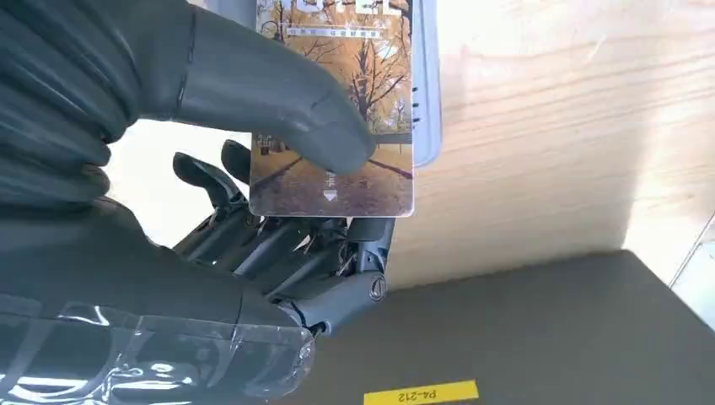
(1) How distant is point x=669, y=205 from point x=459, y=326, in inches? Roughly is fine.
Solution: 7 in
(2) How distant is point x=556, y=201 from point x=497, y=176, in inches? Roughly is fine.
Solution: 2 in
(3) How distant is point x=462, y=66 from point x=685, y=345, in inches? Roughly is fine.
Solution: 9 in
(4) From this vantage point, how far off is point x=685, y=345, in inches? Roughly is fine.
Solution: 9 in
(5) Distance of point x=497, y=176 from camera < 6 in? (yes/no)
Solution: no
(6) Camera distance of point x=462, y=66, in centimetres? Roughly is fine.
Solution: 18 cm
